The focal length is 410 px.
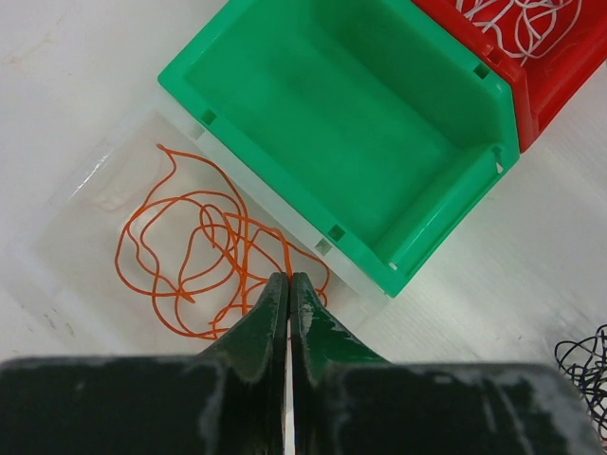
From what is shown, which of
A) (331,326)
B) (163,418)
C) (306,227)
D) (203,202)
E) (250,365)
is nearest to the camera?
(163,418)

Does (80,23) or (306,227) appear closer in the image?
(306,227)

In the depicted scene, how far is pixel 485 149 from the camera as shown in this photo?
246mm

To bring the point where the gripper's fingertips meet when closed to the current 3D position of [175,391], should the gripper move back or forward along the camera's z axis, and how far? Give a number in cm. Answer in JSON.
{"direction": "back", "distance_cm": 11.8}

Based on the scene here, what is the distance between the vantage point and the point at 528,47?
27.6cm

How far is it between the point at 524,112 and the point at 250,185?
0.156m

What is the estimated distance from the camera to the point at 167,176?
28.3 centimetres

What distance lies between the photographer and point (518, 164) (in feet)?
0.945

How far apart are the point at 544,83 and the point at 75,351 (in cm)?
35.5

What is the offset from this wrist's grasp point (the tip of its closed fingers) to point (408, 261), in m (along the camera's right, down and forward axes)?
(0.068, 0.001, 0.098)

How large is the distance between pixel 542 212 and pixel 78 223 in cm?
32.1

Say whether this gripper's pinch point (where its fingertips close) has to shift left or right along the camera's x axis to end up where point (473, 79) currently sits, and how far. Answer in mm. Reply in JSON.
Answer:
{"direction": "right", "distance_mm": 92}

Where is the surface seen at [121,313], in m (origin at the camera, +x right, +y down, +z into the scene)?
(-0.129, 0.061, 0.286)

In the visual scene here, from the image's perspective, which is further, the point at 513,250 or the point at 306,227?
the point at 513,250

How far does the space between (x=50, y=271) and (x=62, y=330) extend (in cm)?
9.9

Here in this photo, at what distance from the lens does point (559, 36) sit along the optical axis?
10.81 inches

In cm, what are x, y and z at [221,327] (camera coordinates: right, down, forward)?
(-5.7, 6.9, 28.3)

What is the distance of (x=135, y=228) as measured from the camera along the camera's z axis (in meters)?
0.283

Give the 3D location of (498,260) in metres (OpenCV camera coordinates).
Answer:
(0.135, 0.023, 0.287)

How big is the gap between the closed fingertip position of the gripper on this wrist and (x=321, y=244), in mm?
63

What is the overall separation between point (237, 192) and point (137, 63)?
120 millimetres

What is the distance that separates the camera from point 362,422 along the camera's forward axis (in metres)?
0.030

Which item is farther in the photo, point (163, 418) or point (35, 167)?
point (35, 167)

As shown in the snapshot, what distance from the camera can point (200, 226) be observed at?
284 mm

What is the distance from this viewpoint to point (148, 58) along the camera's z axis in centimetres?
29.1

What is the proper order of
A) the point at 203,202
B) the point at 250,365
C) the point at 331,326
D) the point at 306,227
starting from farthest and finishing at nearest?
the point at 203,202 → the point at 306,227 → the point at 331,326 → the point at 250,365

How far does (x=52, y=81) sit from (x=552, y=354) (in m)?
0.405
